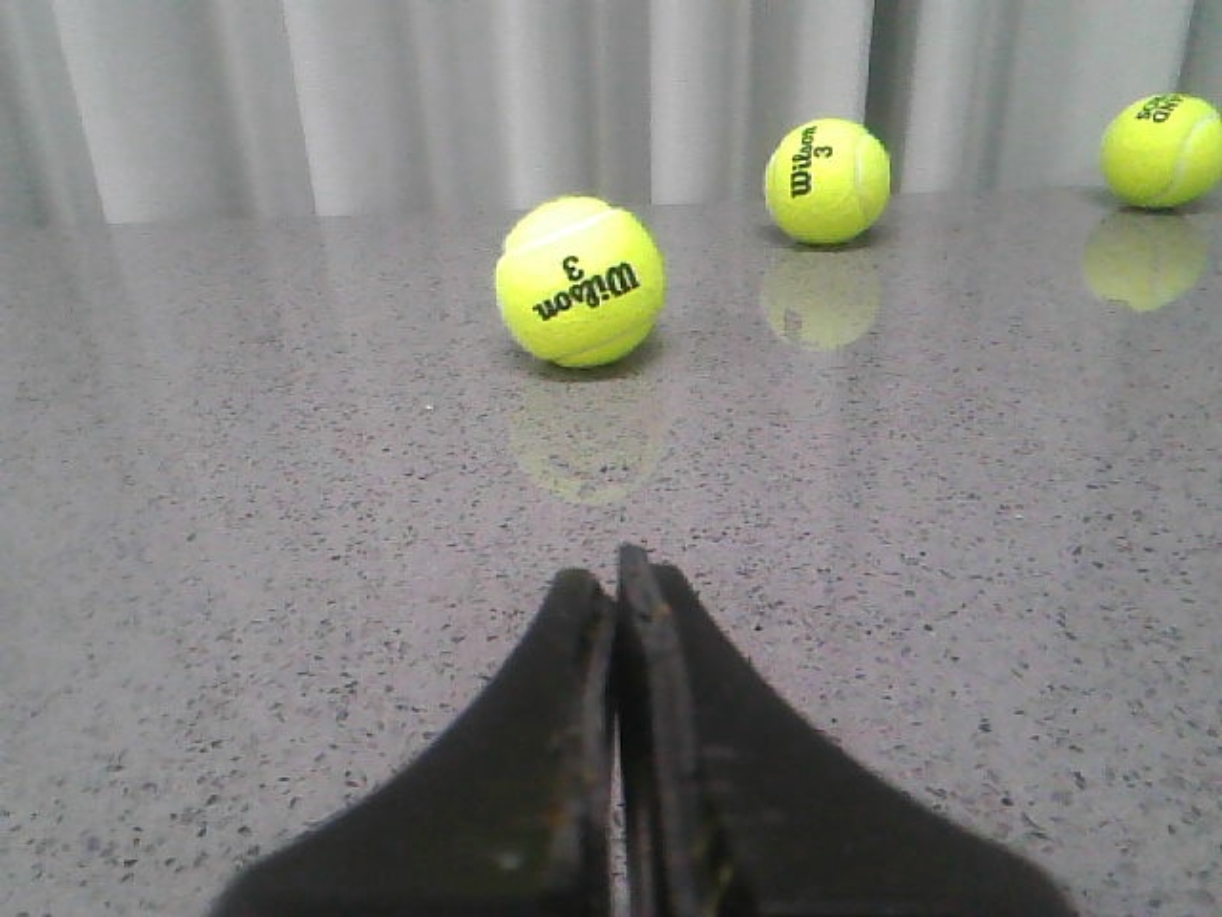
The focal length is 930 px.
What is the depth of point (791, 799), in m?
0.069
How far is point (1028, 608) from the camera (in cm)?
23.6
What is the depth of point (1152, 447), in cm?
30.8
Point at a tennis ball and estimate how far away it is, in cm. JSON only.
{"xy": [579, 268], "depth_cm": 35.6}
